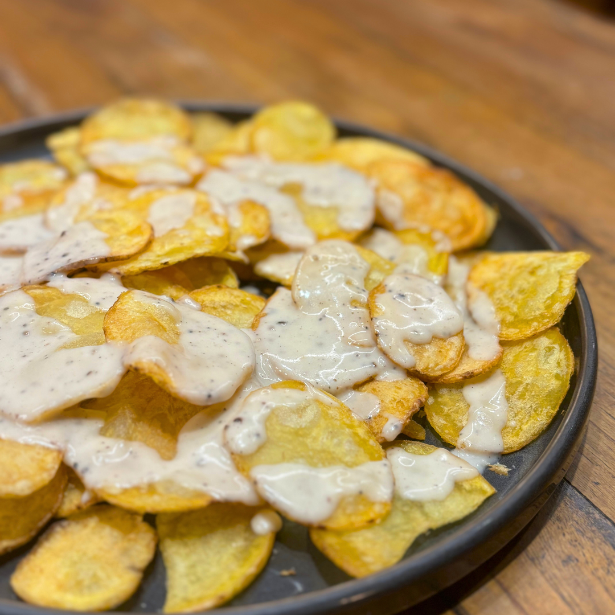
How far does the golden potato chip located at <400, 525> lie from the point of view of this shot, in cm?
27.9
